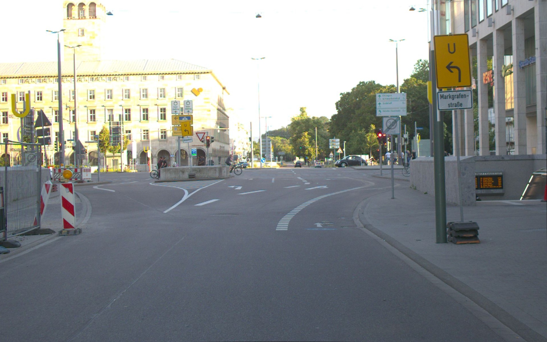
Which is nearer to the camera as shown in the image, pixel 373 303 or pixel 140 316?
pixel 140 316

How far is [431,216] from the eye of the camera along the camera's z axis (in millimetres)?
24210

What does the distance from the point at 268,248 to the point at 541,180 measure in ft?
58.9

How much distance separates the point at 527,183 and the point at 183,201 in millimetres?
14388

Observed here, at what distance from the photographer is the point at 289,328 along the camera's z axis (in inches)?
338

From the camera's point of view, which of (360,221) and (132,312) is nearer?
(132,312)

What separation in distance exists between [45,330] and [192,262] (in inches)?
223

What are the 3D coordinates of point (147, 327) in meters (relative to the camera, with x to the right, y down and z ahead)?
(-1.11, 1.41, 8.68)

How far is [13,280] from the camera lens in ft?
41.9

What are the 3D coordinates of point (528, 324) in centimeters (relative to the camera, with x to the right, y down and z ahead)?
(227, 138, 866)

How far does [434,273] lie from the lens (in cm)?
1283

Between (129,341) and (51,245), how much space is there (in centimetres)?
1069

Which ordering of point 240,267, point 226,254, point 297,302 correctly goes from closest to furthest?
point 297,302
point 240,267
point 226,254

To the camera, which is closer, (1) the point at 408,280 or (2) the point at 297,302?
(2) the point at 297,302

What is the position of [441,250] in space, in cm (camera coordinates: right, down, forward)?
(269, 131, 1543)

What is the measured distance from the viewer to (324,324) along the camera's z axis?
8.84m

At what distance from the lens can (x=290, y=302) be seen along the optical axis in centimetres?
1020

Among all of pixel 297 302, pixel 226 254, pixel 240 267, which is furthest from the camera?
pixel 226 254

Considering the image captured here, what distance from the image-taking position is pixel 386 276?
12.5 metres

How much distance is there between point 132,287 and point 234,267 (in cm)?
247

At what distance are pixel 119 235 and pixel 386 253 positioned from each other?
7.01m

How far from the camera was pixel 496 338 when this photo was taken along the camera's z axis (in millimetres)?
8158

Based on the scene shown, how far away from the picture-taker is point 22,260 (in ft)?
51.4
